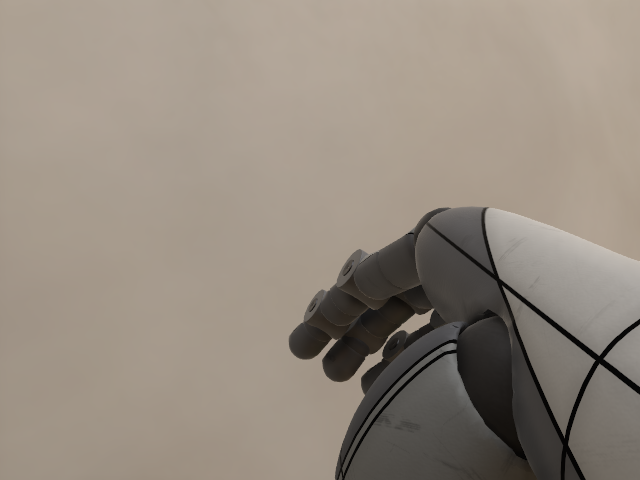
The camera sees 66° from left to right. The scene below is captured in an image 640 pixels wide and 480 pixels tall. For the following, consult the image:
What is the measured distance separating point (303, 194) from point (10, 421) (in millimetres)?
250

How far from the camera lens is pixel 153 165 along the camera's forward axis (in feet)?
1.122

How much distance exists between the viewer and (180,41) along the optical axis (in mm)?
367

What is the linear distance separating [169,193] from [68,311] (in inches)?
3.95

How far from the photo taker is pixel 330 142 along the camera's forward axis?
0.435 m

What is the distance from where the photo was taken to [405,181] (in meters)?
0.481

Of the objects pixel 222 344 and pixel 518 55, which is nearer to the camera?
pixel 222 344

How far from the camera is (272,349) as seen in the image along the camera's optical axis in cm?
37.3

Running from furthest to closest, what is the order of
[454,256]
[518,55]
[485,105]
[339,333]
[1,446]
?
1. [518,55]
2. [485,105]
3. [1,446]
4. [339,333]
5. [454,256]

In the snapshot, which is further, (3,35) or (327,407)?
(327,407)

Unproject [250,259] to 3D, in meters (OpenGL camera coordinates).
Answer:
(-0.052, -0.015, -0.374)

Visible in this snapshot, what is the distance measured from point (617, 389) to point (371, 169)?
1.337ft

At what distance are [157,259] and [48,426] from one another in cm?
11.6

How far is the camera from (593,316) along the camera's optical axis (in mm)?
68

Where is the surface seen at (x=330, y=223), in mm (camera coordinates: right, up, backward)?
(9, 14, -421)

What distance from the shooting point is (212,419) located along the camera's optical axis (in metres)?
0.339

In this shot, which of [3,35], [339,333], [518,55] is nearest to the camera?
[339,333]

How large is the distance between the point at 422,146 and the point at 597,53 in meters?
0.457

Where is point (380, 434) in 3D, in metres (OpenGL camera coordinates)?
(0.011, -0.034, -0.087)

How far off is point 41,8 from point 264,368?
0.283 meters

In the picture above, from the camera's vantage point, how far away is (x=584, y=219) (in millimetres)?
665

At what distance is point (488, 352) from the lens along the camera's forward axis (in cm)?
8.1
